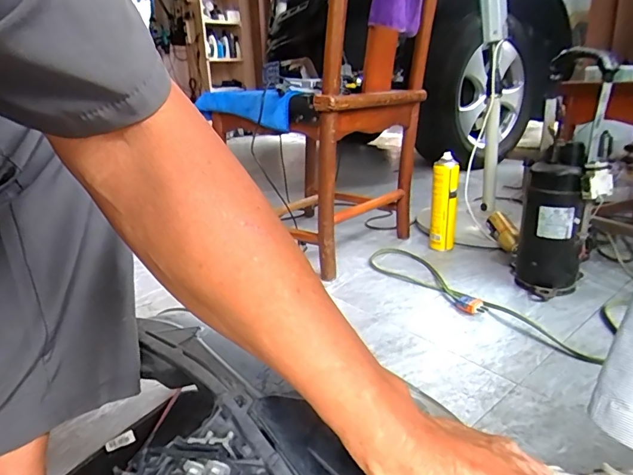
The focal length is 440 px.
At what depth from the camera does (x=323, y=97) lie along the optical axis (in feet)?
2.935

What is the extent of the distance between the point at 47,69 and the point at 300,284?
6.57 inches

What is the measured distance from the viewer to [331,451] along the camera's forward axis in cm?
30.3

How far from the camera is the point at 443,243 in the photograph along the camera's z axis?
3.923ft

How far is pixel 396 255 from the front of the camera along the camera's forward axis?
116.2 cm

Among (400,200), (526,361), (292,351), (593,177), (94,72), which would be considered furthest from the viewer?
(400,200)

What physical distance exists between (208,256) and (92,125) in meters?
0.092

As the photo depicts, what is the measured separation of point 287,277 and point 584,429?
535mm

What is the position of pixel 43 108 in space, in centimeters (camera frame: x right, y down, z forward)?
(-13.5, -6.4, 21.8)

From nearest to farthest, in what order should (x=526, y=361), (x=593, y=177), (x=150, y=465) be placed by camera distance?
(x=150, y=465) → (x=526, y=361) → (x=593, y=177)

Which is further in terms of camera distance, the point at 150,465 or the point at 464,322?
the point at 464,322

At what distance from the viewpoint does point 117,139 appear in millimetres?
247

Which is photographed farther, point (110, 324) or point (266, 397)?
point (110, 324)

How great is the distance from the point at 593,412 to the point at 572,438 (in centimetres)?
23.5

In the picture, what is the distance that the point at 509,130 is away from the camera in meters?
2.139

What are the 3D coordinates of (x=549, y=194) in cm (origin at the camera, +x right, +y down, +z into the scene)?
(46.3, -8.6, 87.9)

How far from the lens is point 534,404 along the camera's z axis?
63.1cm

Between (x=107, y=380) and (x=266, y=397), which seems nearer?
(x=266, y=397)

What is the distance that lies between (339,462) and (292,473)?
32 millimetres

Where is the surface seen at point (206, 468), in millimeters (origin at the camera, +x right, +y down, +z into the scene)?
(-75, 159, 303)

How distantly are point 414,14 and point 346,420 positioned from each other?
985mm

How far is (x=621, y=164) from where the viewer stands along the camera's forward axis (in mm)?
1532

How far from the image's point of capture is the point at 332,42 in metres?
0.870
